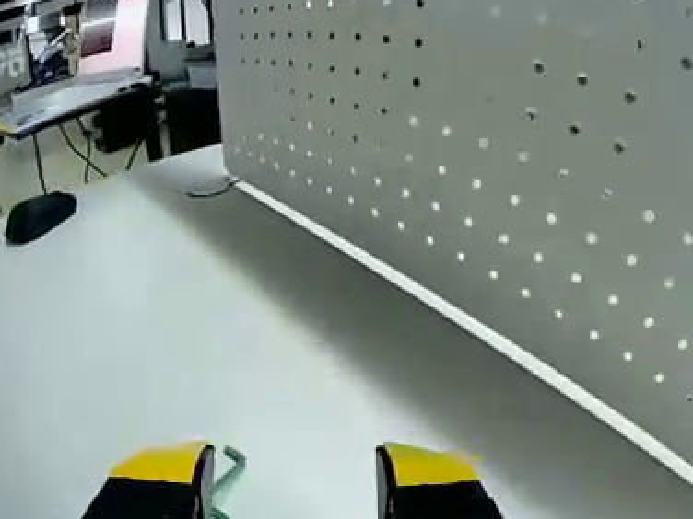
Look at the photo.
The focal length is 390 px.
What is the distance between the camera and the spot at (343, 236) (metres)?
0.334 metres.
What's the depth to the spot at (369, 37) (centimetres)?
23.3 centimetres.
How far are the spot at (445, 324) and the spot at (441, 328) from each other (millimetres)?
5 millimetres.
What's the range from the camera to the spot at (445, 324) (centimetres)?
26.9 centimetres.
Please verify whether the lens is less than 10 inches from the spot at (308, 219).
No.
